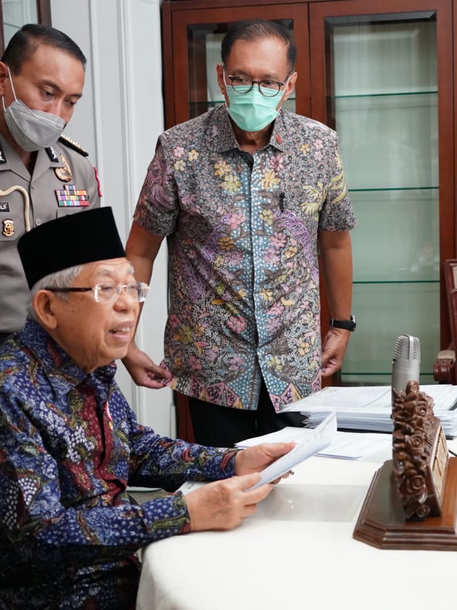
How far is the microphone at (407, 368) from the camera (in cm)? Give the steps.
Edges: (406, 334), (404, 390)
Actual size across the view ≈ 9.2 cm
Size in pixels = √((406 - 404)² + (390 - 334)²) = 56 px
Focal length ≈ 880 px
Distance = focal length · actual size / size in pixels = 880 · 9.2 / 56 = 144.6 cm
